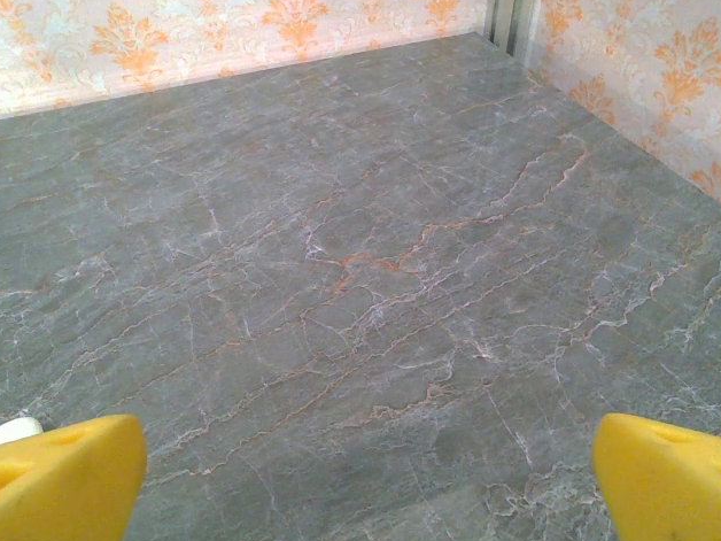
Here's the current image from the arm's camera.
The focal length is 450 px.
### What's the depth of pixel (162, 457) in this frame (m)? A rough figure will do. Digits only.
0.17

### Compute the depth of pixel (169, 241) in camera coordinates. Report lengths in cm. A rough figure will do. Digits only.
25

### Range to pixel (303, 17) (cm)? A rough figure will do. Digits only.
40

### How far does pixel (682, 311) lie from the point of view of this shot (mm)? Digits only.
198

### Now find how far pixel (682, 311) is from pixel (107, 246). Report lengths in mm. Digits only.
294

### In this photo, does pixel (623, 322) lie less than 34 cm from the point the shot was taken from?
Yes

